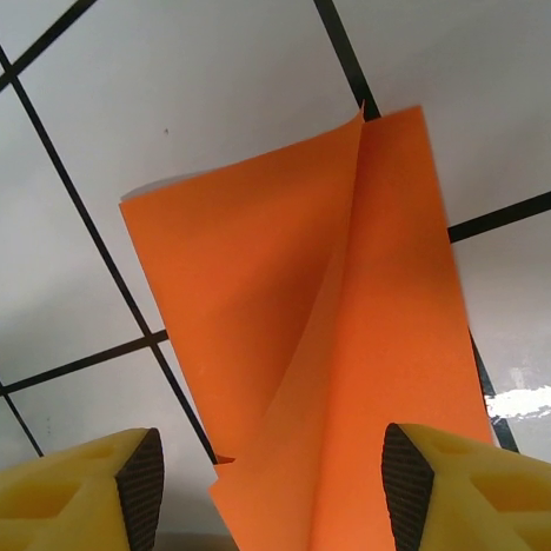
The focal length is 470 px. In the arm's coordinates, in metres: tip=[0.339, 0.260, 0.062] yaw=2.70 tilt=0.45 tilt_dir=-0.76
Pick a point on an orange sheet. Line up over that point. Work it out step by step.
Orange sheet: at (298, 261)
Where the gripper would land: (339, 348)
Error right in the image ≈ -0.012 m
Error up in the image ≈ 0.024 m
Image right, in the arm's axes = (cos(yaw), sin(yaw)) = (cos(2.70), sin(2.70)) = (-0.904, 0.427)
Image up, in the arm's axes = (-sin(yaw), cos(yaw)) = (-0.427, -0.904)
Move = error right · image right + error up · image up = -0.012 · (-0.904, 0.427) + 0.024 · (-0.427, -0.904) = (0.001, -0.027) m
Target = tip + move = (0.339, 0.260) + (0.001, -0.027) = (0.340, 0.233) m
Distance to move = √(0.001² + (-0.027)²) = 0.027 m
Lined up to begin with (within 0.02 m)? 0.027 ≥ 0.02, so no
